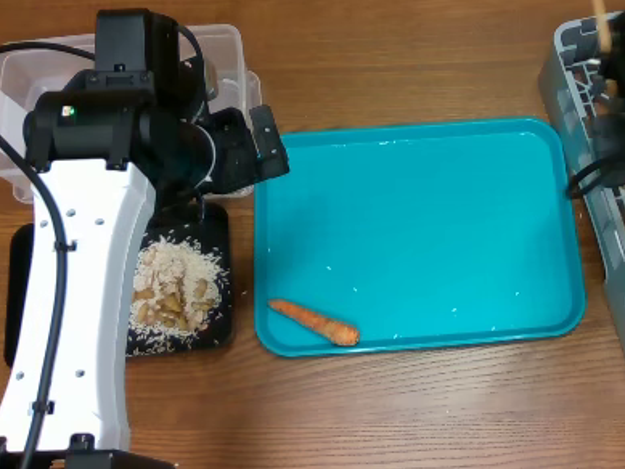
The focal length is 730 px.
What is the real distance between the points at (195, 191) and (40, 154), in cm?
19.5
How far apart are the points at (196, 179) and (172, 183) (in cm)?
2.0
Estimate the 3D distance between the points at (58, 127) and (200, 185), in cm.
17.4
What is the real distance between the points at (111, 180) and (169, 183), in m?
0.154
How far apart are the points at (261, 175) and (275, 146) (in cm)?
3.0
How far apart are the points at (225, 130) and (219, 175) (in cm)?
4.0
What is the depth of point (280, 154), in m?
0.659
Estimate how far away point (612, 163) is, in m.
0.676
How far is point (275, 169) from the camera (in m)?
0.660
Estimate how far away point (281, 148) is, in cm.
66.2
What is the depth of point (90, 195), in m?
0.451
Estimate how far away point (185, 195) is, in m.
0.654
